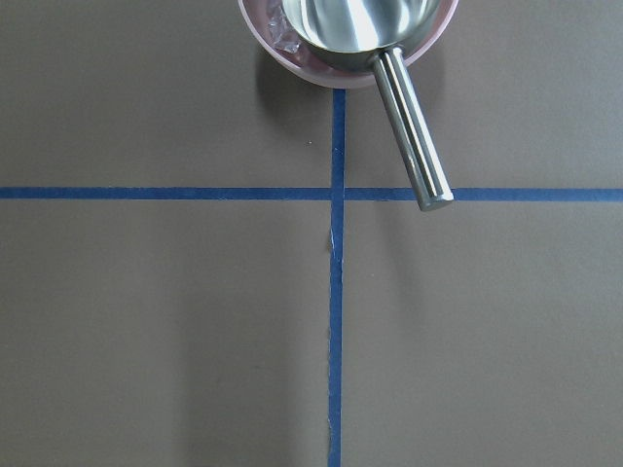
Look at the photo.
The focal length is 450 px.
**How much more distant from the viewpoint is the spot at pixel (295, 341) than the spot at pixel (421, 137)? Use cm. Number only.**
10.8

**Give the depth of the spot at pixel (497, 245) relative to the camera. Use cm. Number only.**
34.7

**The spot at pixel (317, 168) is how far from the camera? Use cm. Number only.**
35.8

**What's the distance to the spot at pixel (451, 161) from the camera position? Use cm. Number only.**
35.2

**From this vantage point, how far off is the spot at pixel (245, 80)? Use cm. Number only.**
36.5

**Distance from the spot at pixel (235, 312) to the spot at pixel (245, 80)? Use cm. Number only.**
18.8

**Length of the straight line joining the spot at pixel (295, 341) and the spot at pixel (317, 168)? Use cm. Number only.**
13.7

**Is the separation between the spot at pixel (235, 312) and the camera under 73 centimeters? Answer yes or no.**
yes

